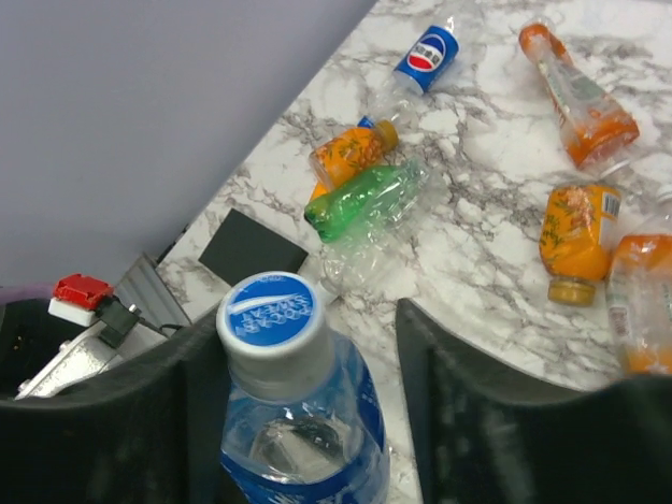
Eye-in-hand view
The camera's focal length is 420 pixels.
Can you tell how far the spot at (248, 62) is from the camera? It's 68.5 centimetres away.
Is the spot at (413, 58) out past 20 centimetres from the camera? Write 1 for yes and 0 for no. 1
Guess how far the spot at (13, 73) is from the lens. Estimated at 50.2 centimetres.
